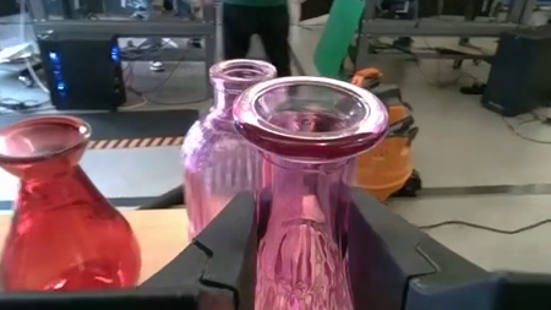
what is distance of the pink vase at 307,201 to the camera
[cm] Just the number.
Answer: 9.2
Say whether the point at 427,189 sits closer to the lens than the point at 22,69 does.
Answer: yes
Of the point at 63,173 and the point at 514,215, is the latter farther from the camera?
Answer: yes
I want to know how far the point at 403,275 is from the camera. [cm] Just the number.
Answer: 6.6
